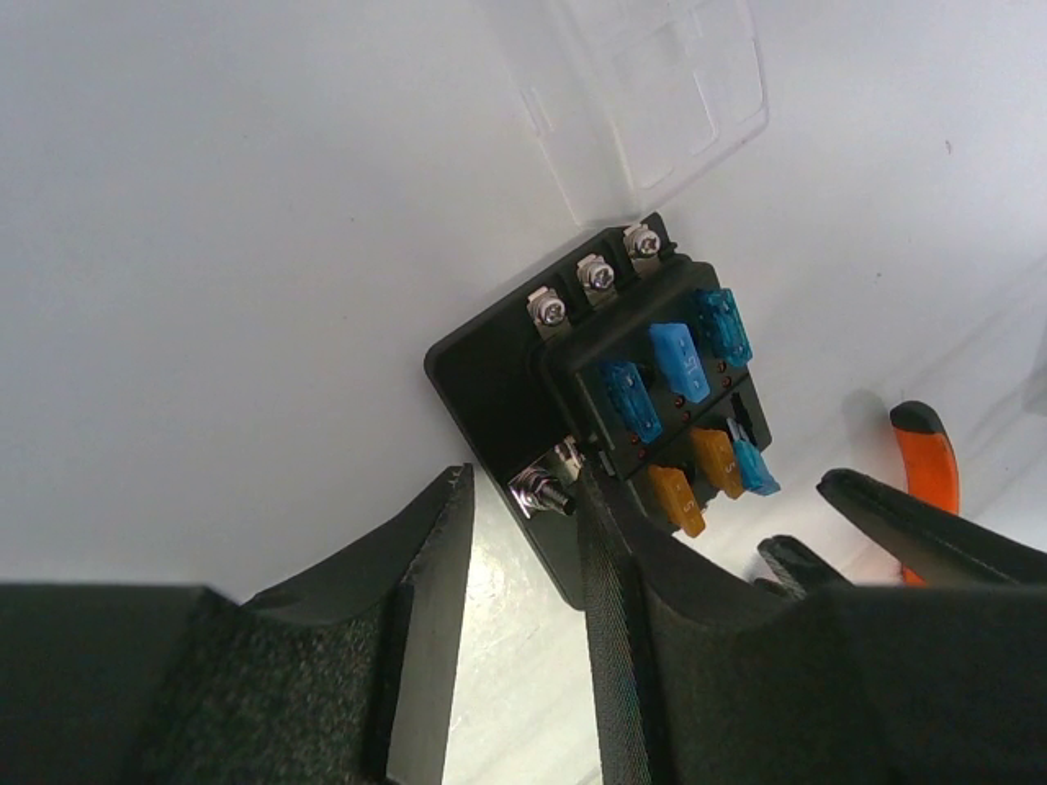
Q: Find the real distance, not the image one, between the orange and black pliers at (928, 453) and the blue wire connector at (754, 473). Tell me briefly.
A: Roughly 111 mm.
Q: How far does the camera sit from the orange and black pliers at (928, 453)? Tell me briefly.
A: I'd estimate 227 mm.
